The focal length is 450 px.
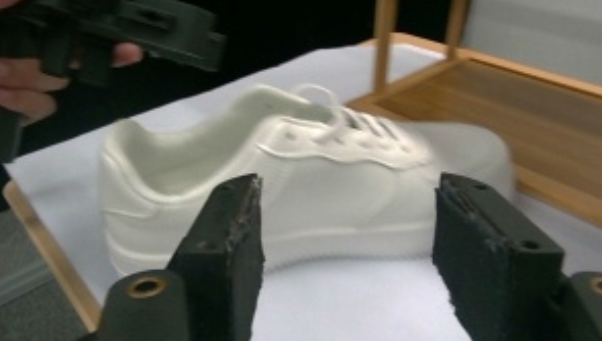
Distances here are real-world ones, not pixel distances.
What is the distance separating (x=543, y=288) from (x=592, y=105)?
0.471 metres

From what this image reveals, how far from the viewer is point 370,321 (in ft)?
0.841

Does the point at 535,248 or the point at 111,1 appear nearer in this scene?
the point at 535,248

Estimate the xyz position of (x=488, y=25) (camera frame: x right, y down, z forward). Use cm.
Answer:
(80.7, -62.2, 189.8)

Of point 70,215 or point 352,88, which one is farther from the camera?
point 352,88

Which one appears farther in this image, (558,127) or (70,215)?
(558,127)

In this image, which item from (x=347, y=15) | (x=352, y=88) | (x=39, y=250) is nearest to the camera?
(x=39, y=250)

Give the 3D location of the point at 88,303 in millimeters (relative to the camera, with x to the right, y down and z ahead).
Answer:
(-135, 84, 281)

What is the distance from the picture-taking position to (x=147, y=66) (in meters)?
1.115

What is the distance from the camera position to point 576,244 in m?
0.299

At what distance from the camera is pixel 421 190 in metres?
0.271

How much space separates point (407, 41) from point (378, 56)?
7.55 inches

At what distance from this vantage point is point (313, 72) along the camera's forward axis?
0.555m

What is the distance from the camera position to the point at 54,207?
0.358 meters

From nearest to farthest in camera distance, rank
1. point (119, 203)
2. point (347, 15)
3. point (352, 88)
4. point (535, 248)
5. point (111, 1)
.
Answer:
point (535, 248), point (111, 1), point (119, 203), point (352, 88), point (347, 15)

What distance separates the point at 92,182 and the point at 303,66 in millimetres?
298

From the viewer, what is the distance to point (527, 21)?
1.773 metres

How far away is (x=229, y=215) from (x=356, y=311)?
7.89 inches

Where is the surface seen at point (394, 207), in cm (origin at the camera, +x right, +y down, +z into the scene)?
(5.8, 2.3, 27.1)

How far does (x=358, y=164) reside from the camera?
9.89 inches

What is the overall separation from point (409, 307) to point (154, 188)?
0.538ft

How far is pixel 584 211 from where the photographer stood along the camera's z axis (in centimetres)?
31.4

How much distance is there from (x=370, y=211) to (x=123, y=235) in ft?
0.473
